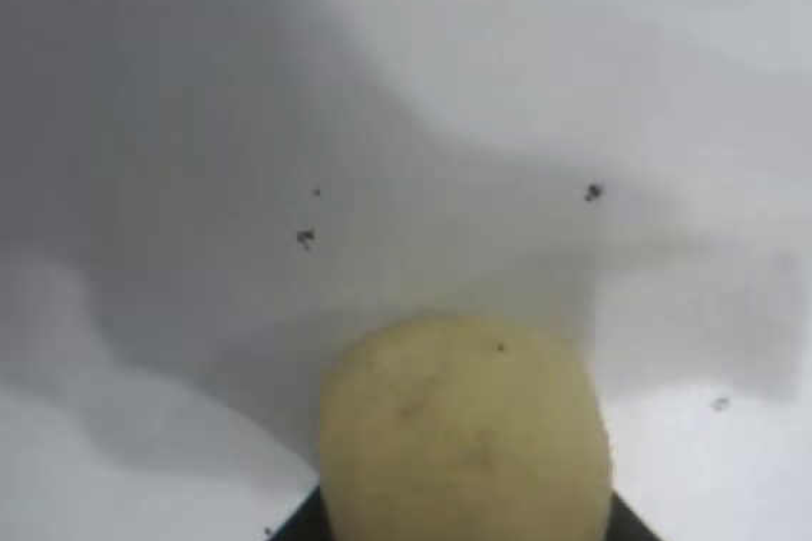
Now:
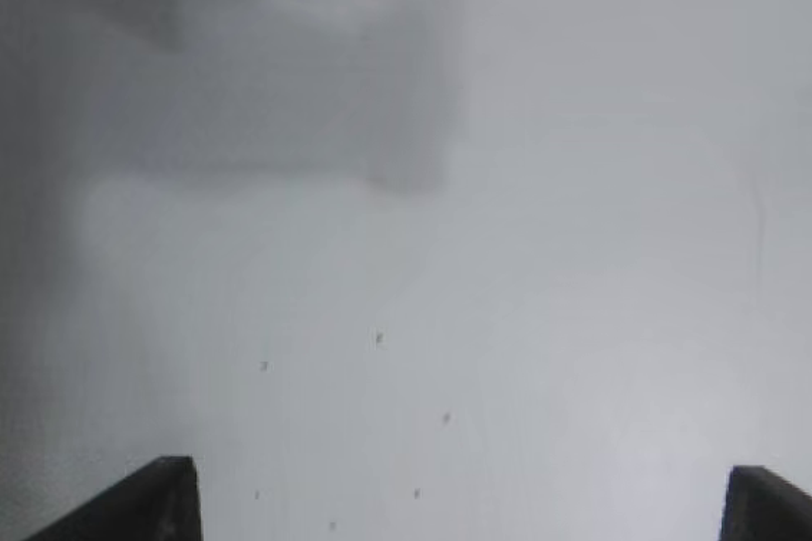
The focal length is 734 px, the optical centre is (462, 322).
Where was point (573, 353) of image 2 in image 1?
out of view
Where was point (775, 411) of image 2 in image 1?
out of view
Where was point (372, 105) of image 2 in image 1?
out of view
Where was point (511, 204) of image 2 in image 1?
out of view
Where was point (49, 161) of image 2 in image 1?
out of view
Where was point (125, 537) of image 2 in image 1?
on the gripper
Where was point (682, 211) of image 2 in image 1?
out of view
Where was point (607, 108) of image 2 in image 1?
out of view
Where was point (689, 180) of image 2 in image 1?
out of view
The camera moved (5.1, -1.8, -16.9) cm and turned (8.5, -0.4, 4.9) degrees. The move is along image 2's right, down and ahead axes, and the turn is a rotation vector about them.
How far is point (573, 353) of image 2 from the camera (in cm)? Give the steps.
Same point in image 1: out of view, so can't triangulate
Estimated depth ≈ 30.7 cm
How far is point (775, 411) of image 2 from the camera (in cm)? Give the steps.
Same point in image 1: out of view, so can't triangulate
Estimated depth ≈ 31.4 cm
